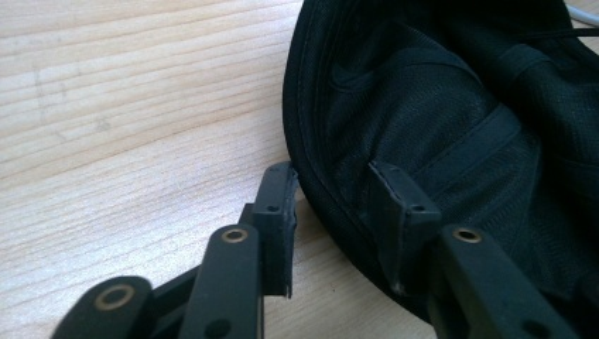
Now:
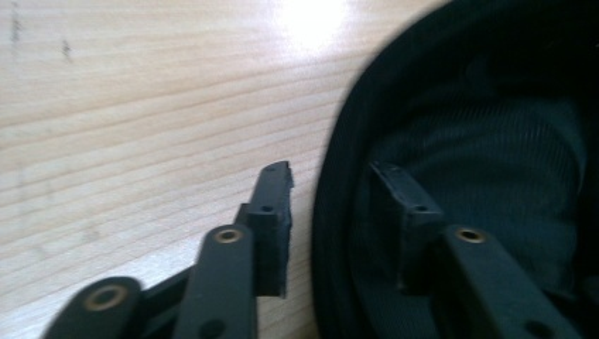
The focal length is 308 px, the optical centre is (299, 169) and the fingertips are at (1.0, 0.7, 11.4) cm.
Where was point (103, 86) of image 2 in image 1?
[106, 4]
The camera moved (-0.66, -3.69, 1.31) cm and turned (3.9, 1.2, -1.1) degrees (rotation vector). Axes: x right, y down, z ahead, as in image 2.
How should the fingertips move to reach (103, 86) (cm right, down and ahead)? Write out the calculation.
Same point in image 1: (106, 4)
Lens distortion: small
Corrected for the turn = (106, 4) rotated by (-3.9, -1.2, 1.1) degrees = (107, 25)
Parallax in y = 25 − 86 = -61 px
Pixels from centre = 25 − 169 = -144 px
Depth = (focal length × move down − pixels from centre × move ahead) / parallax = (308 × (-3.69) − (-144) × 1.31) / (-61) = (-1136.52 − (-188.64)) / (-61) = -947.88 / (-61) = 15.5 cm
Right of the camera = (x − centre x) × depth / focal length = (103 − 299) × 15.5 / 308 = -9.9 cm
Down from the camera = (y − centre y) × depth / focal length = (86 − 169) × 15.5 / 308 = -4.2 cm
From the fingertips = (right, down, depth) − fingertips = (-9.9, -4.2, 15.5) − (1.0, 0.7, 11.4) = (-10.9, -4.9, 4.1) cm
Is that point where the fingertips would close? no
